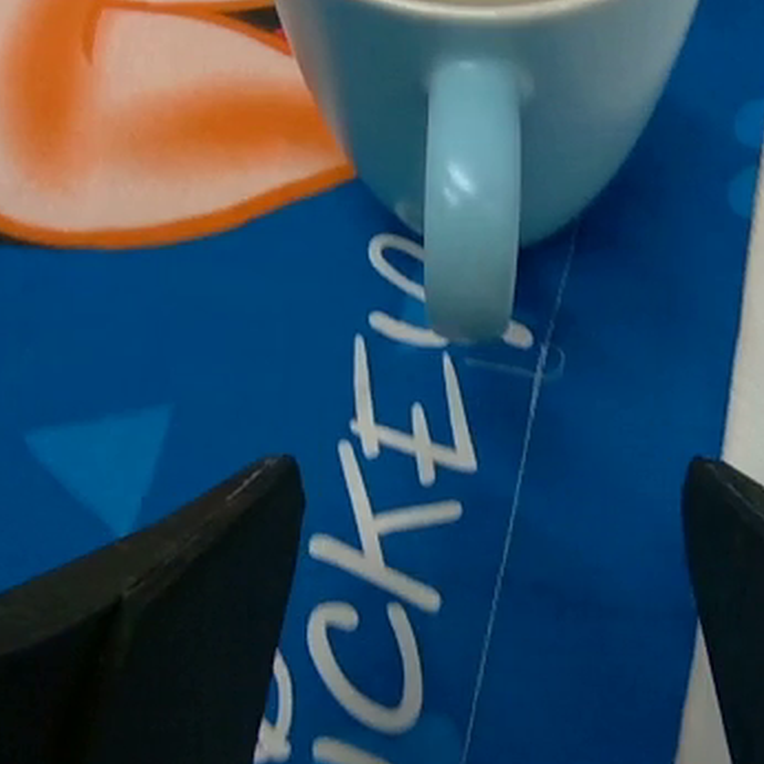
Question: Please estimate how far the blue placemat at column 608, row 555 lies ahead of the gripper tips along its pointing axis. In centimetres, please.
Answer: approx. 1.2 centimetres

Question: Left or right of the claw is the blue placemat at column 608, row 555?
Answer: right

